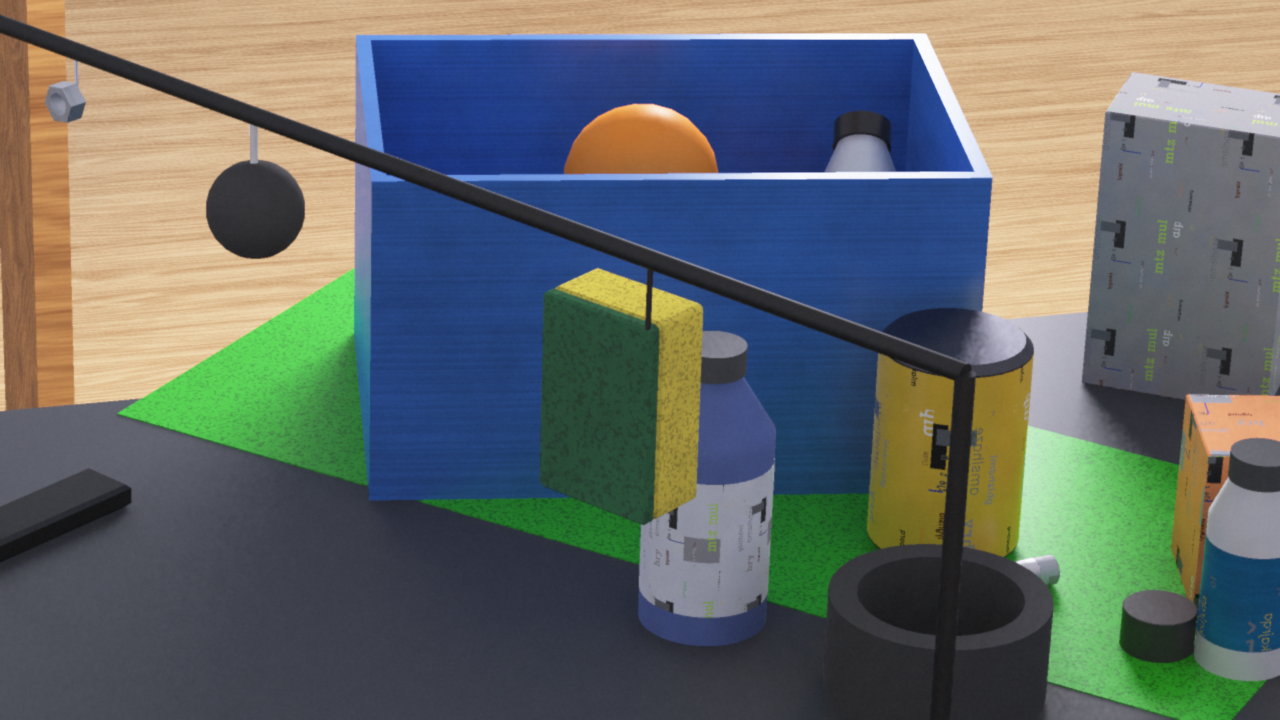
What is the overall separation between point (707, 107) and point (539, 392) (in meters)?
0.230

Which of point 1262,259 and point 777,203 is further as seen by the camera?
point 1262,259

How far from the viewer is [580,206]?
6.500 ft

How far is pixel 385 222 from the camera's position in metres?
1.975

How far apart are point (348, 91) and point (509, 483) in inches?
106.42

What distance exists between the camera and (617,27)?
193.97 inches

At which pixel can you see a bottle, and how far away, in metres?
(1243, 568), 1.876 metres

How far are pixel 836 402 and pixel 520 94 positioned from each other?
10.10 inches

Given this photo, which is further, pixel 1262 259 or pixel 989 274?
pixel 989 274

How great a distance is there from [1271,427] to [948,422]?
153 mm

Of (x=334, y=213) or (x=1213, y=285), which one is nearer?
(x=1213, y=285)

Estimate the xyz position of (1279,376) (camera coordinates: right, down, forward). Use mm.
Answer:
(339, 9, 2190)

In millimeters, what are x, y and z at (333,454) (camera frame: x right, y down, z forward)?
(-155, 48, 2081)

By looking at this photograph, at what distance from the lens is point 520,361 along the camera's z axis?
201.2cm

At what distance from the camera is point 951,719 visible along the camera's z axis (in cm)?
183.1

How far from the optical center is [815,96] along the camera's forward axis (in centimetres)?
217.8

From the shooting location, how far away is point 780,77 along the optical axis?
217.1 cm

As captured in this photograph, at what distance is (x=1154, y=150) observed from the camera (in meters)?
2.126
